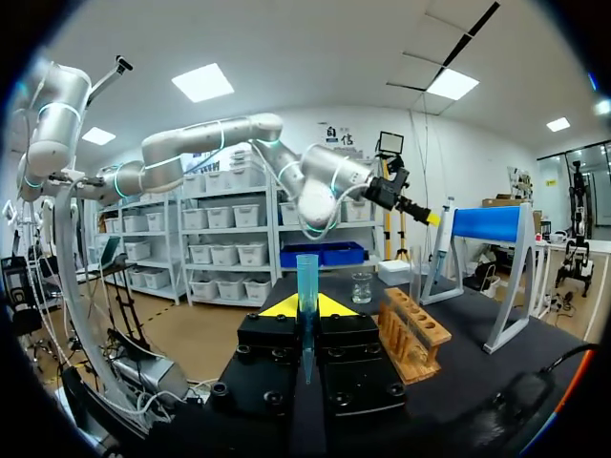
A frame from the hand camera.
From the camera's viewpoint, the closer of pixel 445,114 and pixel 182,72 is pixel 182,72.
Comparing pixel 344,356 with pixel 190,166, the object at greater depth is pixel 190,166.
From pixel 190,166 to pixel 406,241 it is 3.28 metres.
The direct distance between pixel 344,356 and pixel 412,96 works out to 3.07 metres.
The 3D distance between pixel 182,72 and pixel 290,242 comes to 2.47 metres.
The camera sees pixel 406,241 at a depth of 2.49 metres.
